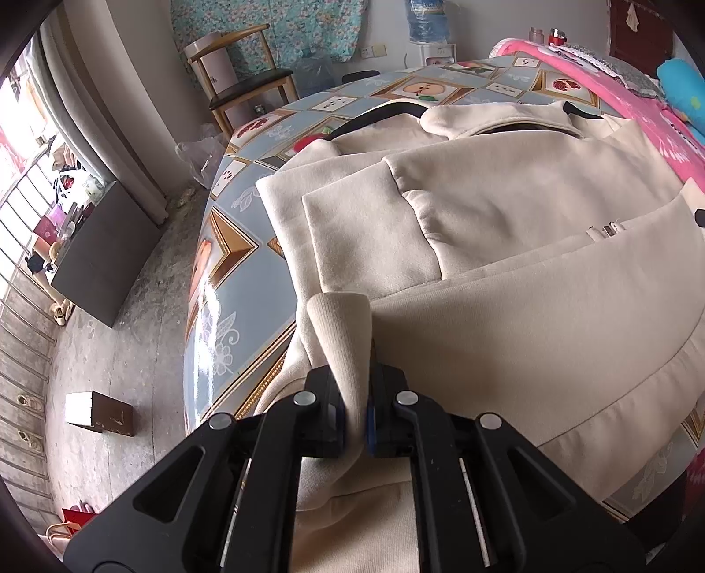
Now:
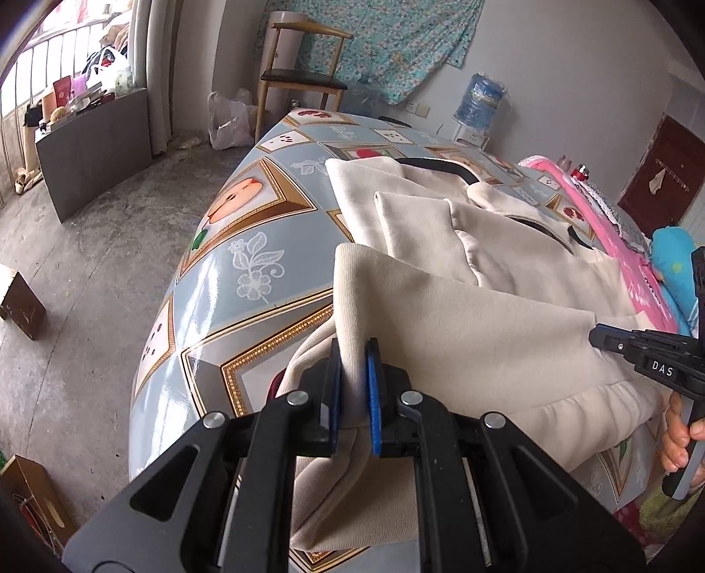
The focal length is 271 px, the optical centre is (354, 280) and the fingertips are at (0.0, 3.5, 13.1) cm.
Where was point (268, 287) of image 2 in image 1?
[230, 357]
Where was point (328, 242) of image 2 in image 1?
[276, 280]
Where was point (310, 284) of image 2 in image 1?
[262, 338]
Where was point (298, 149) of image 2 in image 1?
[238, 181]
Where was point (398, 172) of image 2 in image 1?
[330, 152]
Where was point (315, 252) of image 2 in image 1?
[261, 299]
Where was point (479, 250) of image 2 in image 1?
[436, 207]
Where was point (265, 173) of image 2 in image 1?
[212, 228]
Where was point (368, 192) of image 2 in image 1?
[299, 199]
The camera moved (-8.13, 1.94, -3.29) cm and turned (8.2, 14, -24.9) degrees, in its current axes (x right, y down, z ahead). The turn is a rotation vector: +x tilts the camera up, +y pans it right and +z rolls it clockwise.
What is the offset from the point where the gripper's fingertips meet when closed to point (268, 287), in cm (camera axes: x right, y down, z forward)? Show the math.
Same point in image 1: (230, 357)
Lens distortion: too large to triangulate
Depth ≈ 16.1 cm
Right of the camera ≈ -5.3 cm
Down from the camera ≈ 0.4 cm
From the fingertips = (right, down, depth) - fingertips = (-5.3, 0.4, 16.1) - (0.0, 3.5, 13.1) = (-5.3, -3.1, 3.0) cm
Would closing now pinch that exact spot? no
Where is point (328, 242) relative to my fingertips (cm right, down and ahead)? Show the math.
Same point in image 1: (276, 280)
Lens distortion: small
Without the rotation = (276, 280) rotated by (-8.2, -14, 24.9) degrees = (199, 268)
Shift in x = 199 - 328 = -129 px
Pixels from centre = 199 - 354 = -155 px
Depth = (focal length · move right - pixels from centre · move ahead) / shift = (271 · (-8.13) - (-155) · (-3.29)) / (-129) = (-2203.23 - 509.95) / (-129) = -2713.18 / (-129) = 21.0 cm
Right of the camera = (x - centre x) · depth / focal length = (328 - 354) · 21.0 / 271 = -2.0 cm
Down from the camera = (y - centre y) · depth / focal length = (242 - 280) · 21.0 / 271 = -2.9 cm
From the fingertips = (right, down, depth) - fingertips = (-2.0, -2.9, 21.0) - (0.0, 3.5, 13.1) = (-2.0, -6.4, 7.9) cm
Would closing now pinch that exact spot? no
